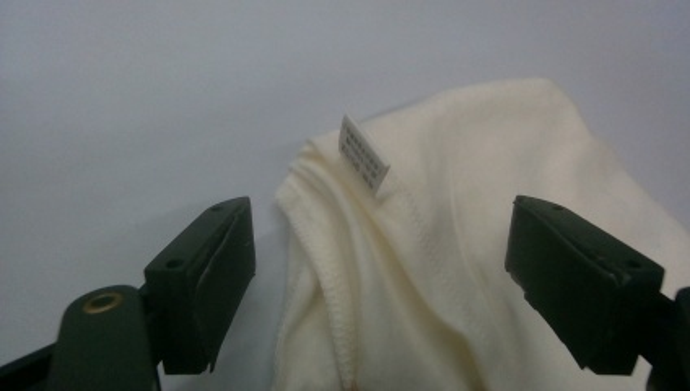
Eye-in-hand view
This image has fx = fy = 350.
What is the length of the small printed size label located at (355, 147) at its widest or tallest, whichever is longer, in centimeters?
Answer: 1.9 cm
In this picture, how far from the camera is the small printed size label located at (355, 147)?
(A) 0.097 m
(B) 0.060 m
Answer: (A) 0.097 m
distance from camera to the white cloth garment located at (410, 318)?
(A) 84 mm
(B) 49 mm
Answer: (A) 84 mm
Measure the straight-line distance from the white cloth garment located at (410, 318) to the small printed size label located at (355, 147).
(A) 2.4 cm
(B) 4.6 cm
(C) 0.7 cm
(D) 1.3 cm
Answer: (B) 4.6 cm
